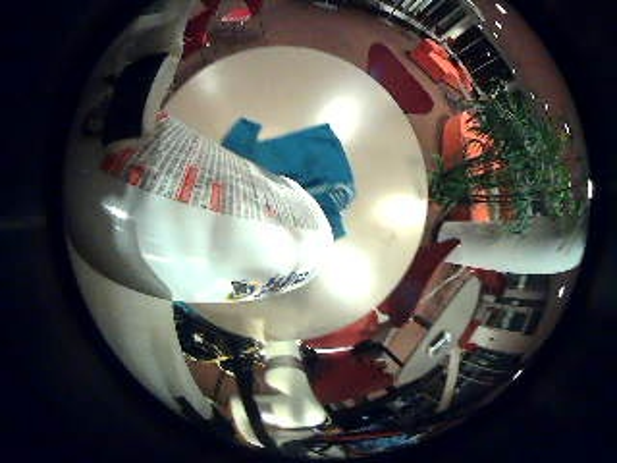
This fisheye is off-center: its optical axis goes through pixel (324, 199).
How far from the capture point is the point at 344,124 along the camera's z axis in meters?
0.405

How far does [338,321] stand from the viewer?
320 millimetres

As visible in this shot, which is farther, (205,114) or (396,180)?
(396,180)

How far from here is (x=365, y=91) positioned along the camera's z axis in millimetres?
457

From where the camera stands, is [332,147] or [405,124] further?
[405,124]

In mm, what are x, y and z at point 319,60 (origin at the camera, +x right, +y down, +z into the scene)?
(-29, -495, 422)

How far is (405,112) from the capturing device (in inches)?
27.61

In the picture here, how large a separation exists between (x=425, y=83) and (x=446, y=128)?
1.104 meters

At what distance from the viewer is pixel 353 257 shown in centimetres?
36.2

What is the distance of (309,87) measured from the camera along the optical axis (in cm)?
39.1

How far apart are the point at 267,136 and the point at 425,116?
2.440 meters

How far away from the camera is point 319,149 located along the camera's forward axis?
356mm

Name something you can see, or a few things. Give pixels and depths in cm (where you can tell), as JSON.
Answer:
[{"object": "spray bottle", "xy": [216, 228]}, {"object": "leafy green plant", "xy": [511, 155]}, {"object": "round white bench", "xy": [386, 155], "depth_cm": 43.7}, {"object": "blue cloth", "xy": [305, 164]}]

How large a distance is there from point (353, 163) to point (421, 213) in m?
0.299

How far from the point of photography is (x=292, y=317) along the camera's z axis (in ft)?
0.953

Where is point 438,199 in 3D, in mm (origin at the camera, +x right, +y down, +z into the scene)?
(936, 54, 1031)

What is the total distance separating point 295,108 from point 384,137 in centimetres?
29.4

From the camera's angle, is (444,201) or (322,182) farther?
(444,201)
